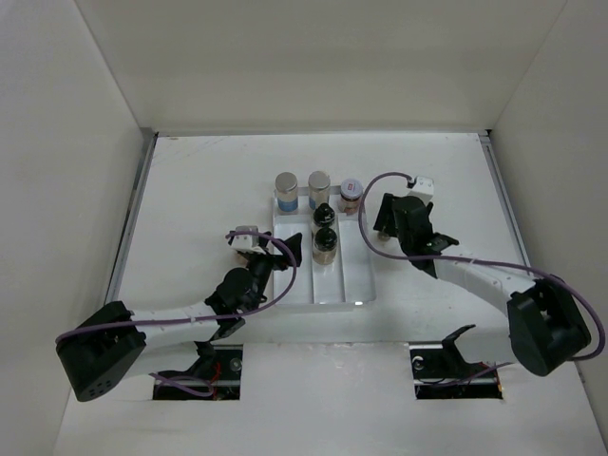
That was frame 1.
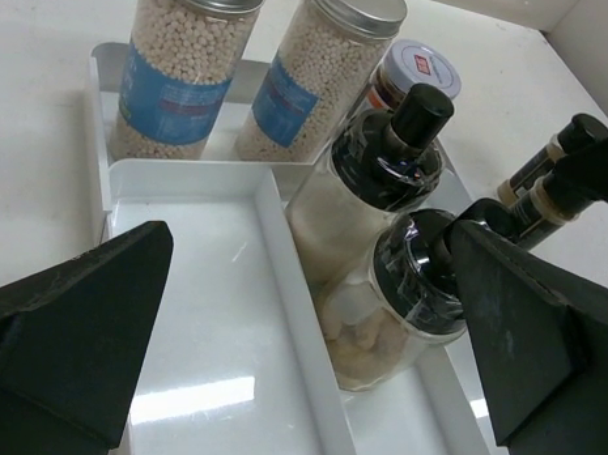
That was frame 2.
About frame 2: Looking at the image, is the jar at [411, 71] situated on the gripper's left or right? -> right
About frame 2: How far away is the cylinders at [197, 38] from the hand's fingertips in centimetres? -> 14.1 cm
